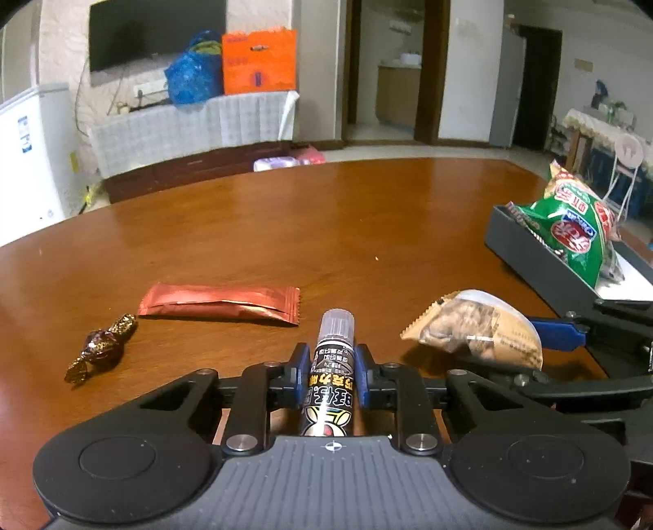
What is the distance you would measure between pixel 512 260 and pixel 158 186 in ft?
6.04

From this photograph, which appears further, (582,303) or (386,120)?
(386,120)

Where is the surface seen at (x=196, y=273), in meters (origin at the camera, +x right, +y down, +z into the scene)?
(-0.114, -0.005, 0.235)

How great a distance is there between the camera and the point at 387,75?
2990 millimetres

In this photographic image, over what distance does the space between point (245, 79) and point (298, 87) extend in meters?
0.59

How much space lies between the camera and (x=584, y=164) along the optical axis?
2.16 meters

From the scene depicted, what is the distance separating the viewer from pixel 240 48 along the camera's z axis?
1.24m

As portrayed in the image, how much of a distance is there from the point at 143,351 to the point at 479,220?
35.7cm

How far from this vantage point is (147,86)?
4.716ft

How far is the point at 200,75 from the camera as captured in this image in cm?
125.8

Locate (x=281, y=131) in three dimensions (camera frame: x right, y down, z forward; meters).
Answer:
(-0.307, -0.871, 1.637)

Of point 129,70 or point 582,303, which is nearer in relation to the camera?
point 582,303

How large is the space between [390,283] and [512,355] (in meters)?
0.12

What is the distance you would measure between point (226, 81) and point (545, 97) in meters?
4.32

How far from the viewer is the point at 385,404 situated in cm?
9.4

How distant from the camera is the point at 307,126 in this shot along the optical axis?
207.6cm

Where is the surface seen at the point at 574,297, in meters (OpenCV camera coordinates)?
(0.189, 0.014, 0.186)

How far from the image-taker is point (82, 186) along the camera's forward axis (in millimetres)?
1448

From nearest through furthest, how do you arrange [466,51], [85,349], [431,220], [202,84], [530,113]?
[85,349], [431,220], [202,84], [466,51], [530,113]

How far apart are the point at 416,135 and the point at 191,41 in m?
2.26

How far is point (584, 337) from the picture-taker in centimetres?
12.7

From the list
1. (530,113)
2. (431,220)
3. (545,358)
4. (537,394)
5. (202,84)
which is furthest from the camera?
(530,113)

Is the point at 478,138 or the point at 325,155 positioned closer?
the point at 325,155
